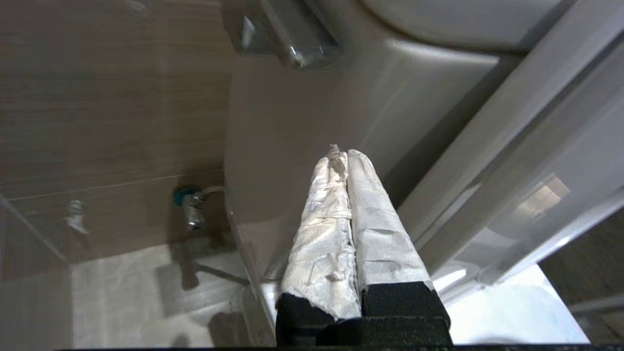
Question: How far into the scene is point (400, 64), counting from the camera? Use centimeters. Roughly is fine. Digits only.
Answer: 12

